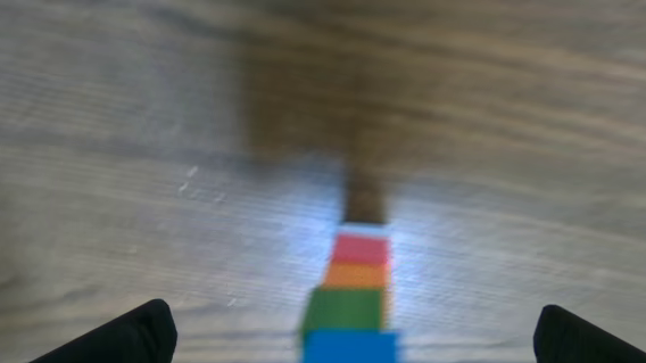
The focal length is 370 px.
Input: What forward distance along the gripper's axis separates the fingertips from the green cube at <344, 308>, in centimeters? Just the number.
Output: 1.9
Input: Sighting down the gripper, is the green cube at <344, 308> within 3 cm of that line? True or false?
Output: true
